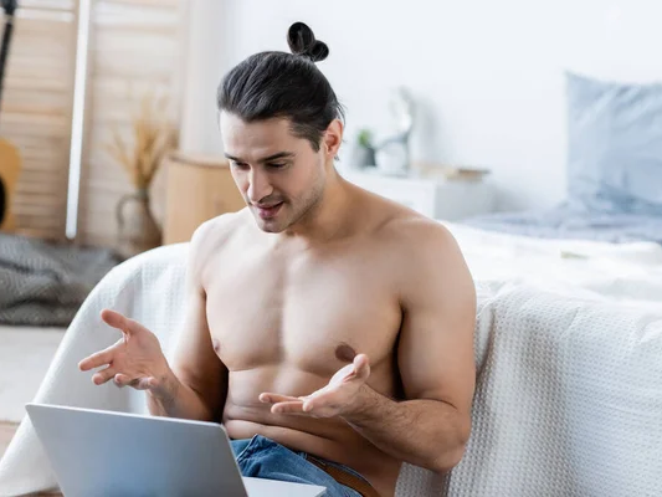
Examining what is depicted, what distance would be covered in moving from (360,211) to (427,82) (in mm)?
2660

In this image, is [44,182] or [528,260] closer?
[528,260]

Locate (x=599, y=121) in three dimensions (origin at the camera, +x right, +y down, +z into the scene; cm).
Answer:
(80, -38, 350)

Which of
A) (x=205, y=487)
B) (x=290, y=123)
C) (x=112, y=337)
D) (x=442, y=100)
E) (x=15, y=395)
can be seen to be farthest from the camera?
(x=442, y=100)

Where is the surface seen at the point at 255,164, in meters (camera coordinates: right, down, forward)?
(-0.10, -0.11, 1.55)

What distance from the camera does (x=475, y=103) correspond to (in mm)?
4146

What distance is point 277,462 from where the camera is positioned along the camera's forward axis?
151 centimetres

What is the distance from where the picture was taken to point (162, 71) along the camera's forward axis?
4.83 m

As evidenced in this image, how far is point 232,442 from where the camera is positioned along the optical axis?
5.20 ft

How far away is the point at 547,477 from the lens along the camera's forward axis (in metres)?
1.69

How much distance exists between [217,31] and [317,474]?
11.3ft

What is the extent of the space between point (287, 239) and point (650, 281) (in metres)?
0.78

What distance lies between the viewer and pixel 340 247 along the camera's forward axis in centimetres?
164

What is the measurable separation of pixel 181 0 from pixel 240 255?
3.22m

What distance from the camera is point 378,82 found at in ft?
14.3

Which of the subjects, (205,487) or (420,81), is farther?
(420,81)

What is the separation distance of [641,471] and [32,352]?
2.35 m

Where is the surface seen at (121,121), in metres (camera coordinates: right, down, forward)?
(-0.86, -0.52, 4.82)

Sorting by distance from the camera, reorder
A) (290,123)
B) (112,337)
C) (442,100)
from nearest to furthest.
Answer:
(290,123), (112,337), (442,100)

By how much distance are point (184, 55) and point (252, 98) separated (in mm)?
3357

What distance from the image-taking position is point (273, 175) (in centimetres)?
155

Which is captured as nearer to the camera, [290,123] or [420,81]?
[290,123]

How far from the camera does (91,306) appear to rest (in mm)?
2179
